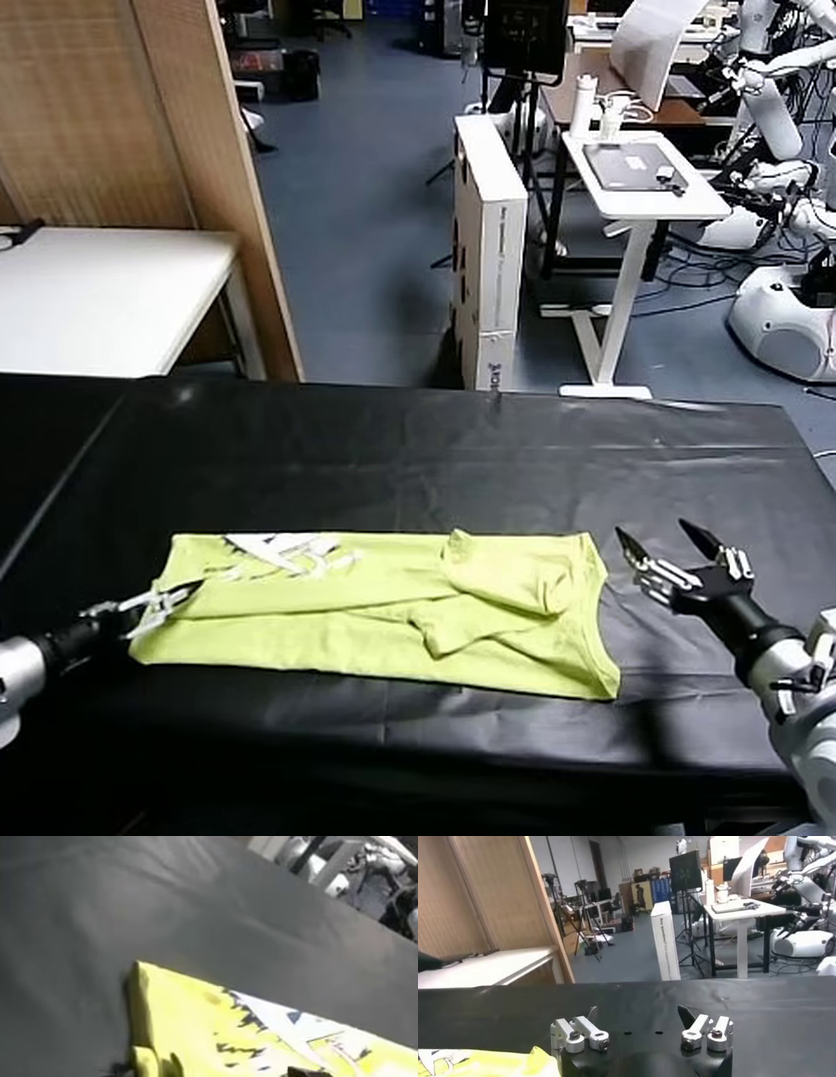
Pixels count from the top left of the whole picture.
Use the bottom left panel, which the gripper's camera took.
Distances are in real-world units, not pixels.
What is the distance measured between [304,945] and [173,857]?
0.593 feet

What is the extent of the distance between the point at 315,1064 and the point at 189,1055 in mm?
127

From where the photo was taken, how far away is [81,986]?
260 mm

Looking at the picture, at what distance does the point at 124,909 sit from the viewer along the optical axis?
0.34 meters

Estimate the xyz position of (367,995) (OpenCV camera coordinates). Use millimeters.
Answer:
(191, 48, 494)

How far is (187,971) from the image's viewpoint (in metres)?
0.33

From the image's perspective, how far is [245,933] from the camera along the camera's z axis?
0.43 m

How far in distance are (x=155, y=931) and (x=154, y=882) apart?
0.226 ft

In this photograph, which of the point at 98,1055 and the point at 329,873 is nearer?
the point at 98,1055

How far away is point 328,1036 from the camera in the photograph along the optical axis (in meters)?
0.38

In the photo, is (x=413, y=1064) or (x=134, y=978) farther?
(x=413, y=1064)

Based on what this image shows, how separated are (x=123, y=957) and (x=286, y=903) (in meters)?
0.29

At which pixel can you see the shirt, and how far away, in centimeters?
[223, 1043], 29.4 centimeters

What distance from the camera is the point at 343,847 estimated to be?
168.2 cm

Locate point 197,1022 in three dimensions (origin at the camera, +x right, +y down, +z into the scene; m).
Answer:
(-0.008, 0.048, 0.294)

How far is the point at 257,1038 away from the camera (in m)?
0.32

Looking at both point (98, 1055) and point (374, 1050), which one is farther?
point (374, 1050)

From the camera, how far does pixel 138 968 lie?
0.29 metres
